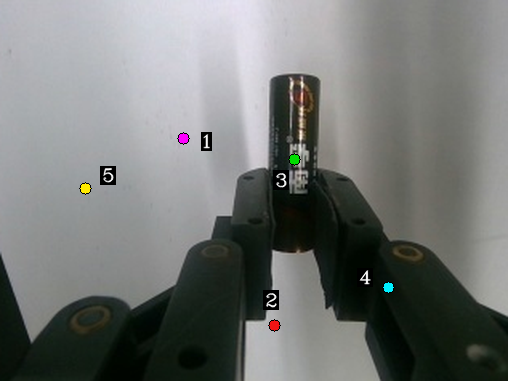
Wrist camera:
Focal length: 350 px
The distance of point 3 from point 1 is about 7 centimetres.
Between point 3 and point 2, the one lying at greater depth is point 2.
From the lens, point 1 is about 15 centimetres away.
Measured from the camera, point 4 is 6 centimetres away.
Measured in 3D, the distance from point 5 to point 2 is 11 centimetres.
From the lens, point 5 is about 15 centimetres away.
